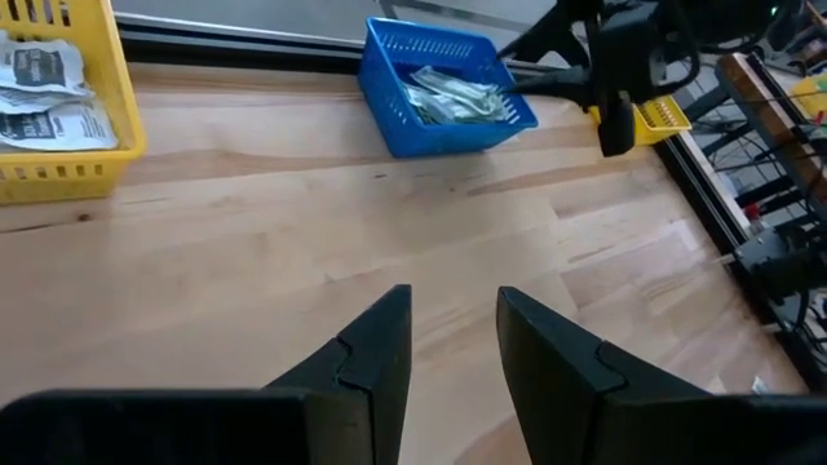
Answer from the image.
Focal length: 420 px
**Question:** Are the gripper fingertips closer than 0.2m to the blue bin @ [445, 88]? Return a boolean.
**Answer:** false

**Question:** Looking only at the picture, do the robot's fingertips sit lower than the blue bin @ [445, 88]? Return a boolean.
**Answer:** True.

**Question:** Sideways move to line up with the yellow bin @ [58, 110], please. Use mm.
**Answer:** Best guess: 192mm left.

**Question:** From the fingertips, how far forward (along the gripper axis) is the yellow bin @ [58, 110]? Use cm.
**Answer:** 12.2cm from the fingertips.

